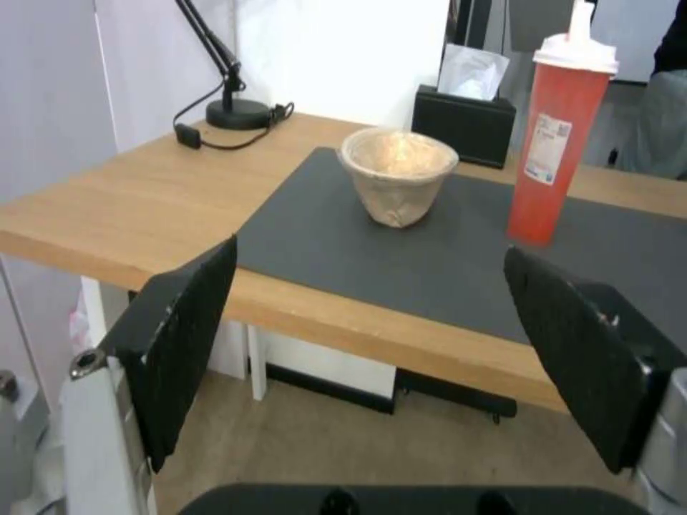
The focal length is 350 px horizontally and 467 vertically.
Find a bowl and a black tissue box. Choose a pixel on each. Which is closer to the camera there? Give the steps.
Bowl: at (401, 199), depth: about 41.8 cm
Black tissue box: at (476, 127), depth: about 70.7 cm
Depths: 41.8 < 70.7
Closer to the camera: bowl
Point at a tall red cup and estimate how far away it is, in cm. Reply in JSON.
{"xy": [573, 72], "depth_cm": 37.6}
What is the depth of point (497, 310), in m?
0.34
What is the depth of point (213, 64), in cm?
91.8
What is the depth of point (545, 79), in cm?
39.8
